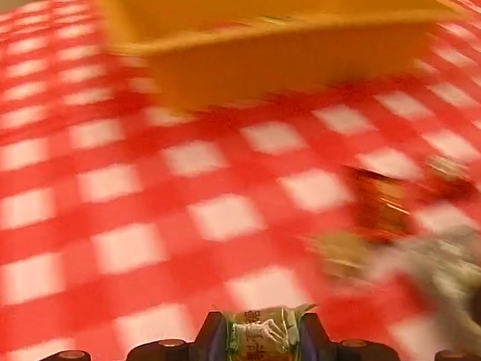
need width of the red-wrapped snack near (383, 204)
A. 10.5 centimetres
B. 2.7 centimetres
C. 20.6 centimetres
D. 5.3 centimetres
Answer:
B.
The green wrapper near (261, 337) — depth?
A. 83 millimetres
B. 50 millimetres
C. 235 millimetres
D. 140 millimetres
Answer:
D.
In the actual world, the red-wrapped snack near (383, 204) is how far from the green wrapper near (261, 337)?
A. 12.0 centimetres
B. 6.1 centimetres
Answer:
A.
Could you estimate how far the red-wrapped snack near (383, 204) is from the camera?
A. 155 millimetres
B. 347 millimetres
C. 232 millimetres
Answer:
C.
